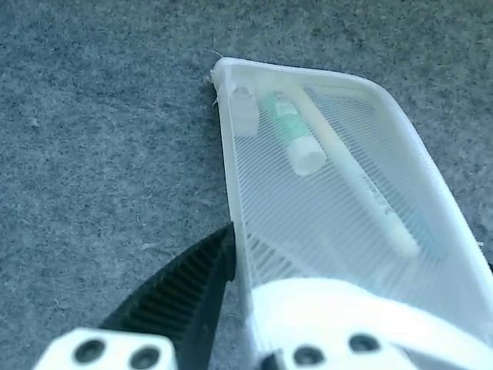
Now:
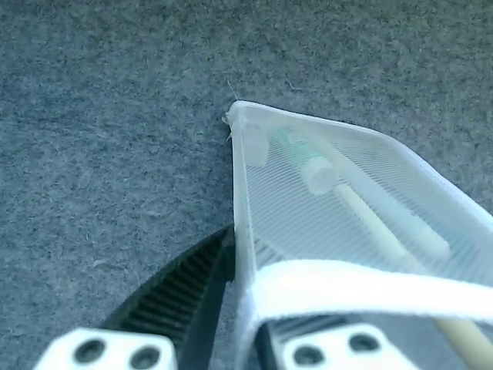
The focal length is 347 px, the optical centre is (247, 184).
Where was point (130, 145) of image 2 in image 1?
[188, 129]
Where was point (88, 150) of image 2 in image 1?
[145, 130]
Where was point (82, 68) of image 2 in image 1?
[145, 42]
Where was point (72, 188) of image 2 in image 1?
[127, 168]
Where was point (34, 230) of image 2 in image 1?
[86, 206]
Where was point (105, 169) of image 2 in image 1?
[161, 151]
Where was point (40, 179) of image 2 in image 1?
[95, 155]
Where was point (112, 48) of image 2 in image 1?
[177, 22]
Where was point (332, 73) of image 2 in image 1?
[413, 69]
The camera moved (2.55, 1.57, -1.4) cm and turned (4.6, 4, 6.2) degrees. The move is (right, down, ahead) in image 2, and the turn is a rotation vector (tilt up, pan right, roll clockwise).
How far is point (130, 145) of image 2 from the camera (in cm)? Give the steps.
Match in image 1: (188, 129)
Lens distortion: small
Without the rotation = (188, 129) rotated by (-4.6, -4, -6.2) degrees = (159, 165)
Disparity in x = 159 − 130 = 29 px
Pixels from centre = 159 − 247 = -88 px
Depth = (focal length × move right − pixels from centre × move ahead) / disparity = (347 × 2.55 − (-88) × (-1.4)) / 29 = (884.85 − 123.2) / 29 = 761.65 / 29 = 26.3 cm
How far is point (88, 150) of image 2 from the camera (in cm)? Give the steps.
Match in image 1: (145, 130)
Lens distortion: small
Without the rotation = (145, 130) rotated by (-4.6, -4, -6.2) degrees = (115, 170)
Disparity in x = 115 − 88 = 27 px
Pixels from centre = 115 − 247 = -132 px
Depth = (focal length × move right − pixels from centre × move ahead) / disparity = (347 × 2.55 − (-132) × (-1.4)) / 27 = (884.85 − 184.8) / 27 = 700.05 / 27 = 25.9 cm
